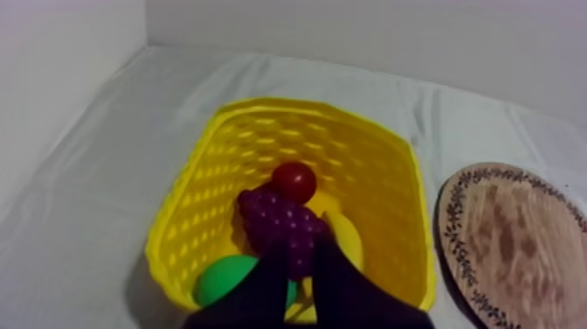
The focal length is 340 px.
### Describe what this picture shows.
A yellow basket holding toy-like fruit, including purple grapes and a round red item, sits on a pale cloth beside a round wooden-looking board with a patterned border, with dark gripper fingers at the bottom edge.

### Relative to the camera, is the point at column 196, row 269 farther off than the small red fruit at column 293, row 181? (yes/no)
no

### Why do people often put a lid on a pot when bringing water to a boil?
A lid traps heat, so the water boils faster.

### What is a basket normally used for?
A basket is normally used for holding or carrying things.

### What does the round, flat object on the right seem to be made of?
It seems to be made of wood.

